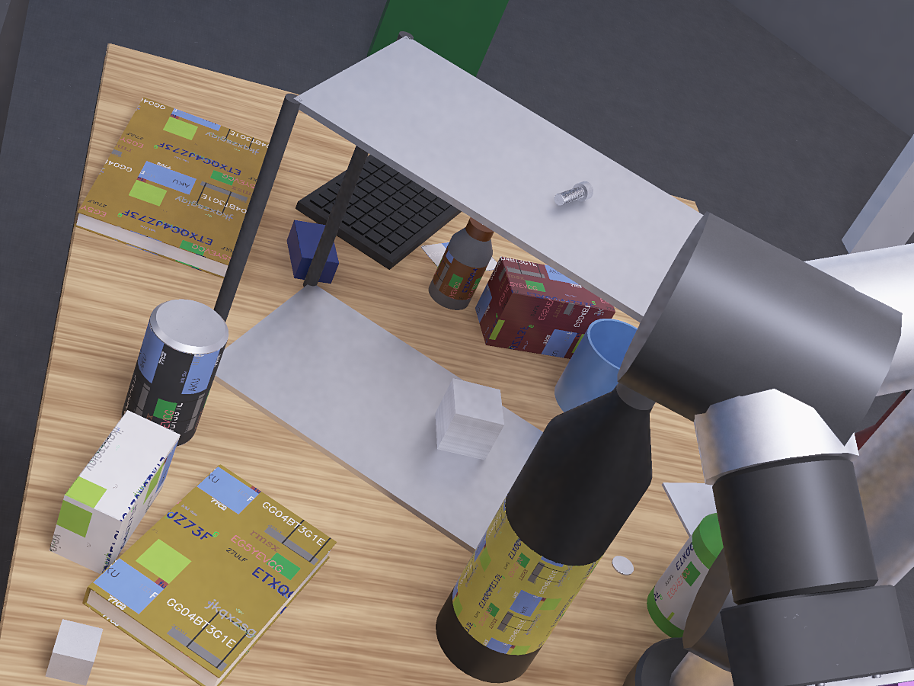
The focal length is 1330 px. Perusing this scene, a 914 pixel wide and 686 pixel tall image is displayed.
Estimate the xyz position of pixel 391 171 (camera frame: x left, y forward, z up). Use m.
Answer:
(0.078, 1.600, 0.205)

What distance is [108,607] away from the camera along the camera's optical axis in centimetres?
100.3

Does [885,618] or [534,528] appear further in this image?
[534,528]

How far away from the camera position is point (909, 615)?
250.8 centimetres

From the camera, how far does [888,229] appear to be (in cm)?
348.4

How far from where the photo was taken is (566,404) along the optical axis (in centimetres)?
139.8

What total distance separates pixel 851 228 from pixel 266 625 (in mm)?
2820

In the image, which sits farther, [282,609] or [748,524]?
[282,609]

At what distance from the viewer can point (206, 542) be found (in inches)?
42.17

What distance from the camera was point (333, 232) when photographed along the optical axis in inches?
53.25

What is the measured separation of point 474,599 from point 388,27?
2447 millimetres

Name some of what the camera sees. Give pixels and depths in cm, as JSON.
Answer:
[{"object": "bolt", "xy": [575, 193], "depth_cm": 109.4}, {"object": "book", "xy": [175, 187], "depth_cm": 141.4}]

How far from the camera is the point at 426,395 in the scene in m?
1.331

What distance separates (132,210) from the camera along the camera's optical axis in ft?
4.457

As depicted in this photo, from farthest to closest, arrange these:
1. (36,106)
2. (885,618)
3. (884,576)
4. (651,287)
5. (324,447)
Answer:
(36,106) > (324,447) > (651,287) > (884,576) > (885,618)

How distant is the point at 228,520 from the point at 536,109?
2551mm

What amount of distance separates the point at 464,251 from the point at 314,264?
0.162 metres

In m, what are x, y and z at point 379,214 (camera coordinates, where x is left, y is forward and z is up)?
(0.088, 1.522, 0.147)
